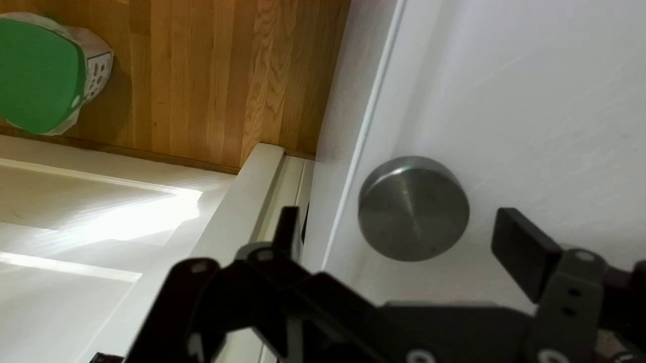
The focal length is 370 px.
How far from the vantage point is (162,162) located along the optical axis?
3.940ft

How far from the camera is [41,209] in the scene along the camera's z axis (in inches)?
33.95

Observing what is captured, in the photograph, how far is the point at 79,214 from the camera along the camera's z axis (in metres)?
0.874

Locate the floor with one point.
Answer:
[201,85]

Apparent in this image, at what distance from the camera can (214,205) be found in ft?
3.355

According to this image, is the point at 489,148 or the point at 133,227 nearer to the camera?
the point at 489,148

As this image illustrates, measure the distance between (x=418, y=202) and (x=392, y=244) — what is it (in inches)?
0.86

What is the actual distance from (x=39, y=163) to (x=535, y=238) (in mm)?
1276

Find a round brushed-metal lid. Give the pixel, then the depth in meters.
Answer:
[414,209], 0.150 meters

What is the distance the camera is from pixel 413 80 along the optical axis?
142 mm

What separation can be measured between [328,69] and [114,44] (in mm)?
617

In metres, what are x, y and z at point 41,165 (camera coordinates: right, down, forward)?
(-0.799, -0.049, 1.045)

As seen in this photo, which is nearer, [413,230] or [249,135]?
[413,230]

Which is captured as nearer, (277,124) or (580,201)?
(580,201)

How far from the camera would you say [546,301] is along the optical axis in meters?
0.088

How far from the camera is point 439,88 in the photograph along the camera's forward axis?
0.142m

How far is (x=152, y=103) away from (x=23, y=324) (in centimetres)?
71.3

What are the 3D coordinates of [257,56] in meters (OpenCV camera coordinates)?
(-0.193, -0.363, 1.059)

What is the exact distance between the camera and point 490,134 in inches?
5.81
